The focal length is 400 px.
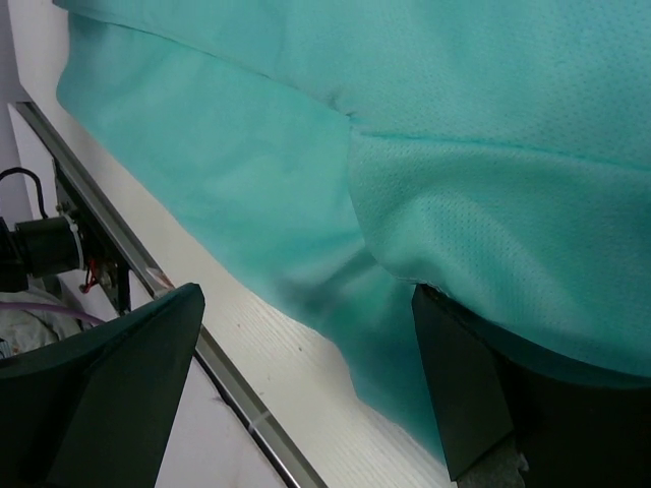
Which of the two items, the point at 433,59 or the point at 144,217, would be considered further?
the point at 144,217

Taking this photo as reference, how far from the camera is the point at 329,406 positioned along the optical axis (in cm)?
21.0

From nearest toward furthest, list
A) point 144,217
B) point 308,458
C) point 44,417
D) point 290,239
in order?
point 44,417 → point 290,239 → point 308,458 → point 144,217

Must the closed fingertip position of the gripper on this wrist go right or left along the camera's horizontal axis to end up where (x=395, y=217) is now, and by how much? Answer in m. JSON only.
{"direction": "right", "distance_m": 0.029}

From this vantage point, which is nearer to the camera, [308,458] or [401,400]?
[401,400]

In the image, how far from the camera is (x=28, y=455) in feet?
0.21

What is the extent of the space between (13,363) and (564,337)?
0.13 meters

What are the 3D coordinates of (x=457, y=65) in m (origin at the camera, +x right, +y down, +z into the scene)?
(0.037, -0.052, 0.112)

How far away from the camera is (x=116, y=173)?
359mm

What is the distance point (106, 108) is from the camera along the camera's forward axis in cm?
30.7

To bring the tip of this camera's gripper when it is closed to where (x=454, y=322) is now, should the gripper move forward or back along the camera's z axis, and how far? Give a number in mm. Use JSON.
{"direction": "back", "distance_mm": 40}

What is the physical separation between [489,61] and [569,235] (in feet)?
0.17

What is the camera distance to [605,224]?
0.324 feet

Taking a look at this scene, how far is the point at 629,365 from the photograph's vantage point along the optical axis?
10.2cm

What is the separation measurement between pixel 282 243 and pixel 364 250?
51 millimetres

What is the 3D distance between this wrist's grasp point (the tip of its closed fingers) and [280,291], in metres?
0.05

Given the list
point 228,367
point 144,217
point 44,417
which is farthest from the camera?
point 144,217

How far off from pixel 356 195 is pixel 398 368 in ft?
0.24

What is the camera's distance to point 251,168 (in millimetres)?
204

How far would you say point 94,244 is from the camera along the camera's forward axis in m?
0.43

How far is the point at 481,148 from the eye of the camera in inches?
4.31

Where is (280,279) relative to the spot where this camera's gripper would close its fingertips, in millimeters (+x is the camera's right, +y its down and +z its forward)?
(-17, -2, 50)

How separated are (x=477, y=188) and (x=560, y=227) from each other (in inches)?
0.94

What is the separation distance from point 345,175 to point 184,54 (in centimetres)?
13.7

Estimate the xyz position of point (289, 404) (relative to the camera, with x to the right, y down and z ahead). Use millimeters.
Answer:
(-22, 92, 237)

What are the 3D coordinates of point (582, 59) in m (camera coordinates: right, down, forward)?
(0.061, -0.045, 0.093)

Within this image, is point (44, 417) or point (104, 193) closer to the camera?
point (44, 417)
